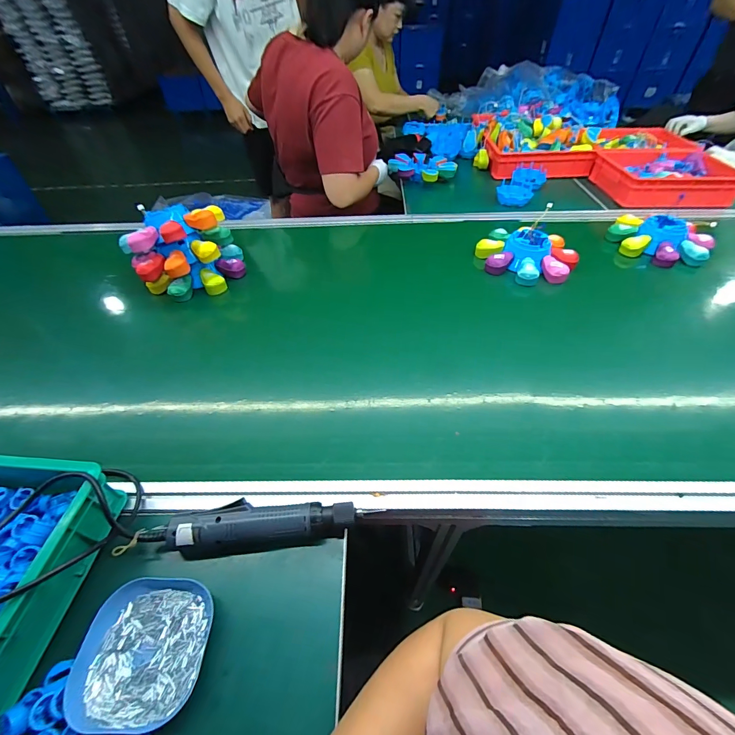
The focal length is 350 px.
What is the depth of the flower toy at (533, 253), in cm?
84.4
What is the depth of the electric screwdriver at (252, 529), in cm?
44.2
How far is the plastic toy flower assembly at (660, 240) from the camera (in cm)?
88.9
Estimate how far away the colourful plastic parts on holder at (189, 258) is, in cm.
80.5
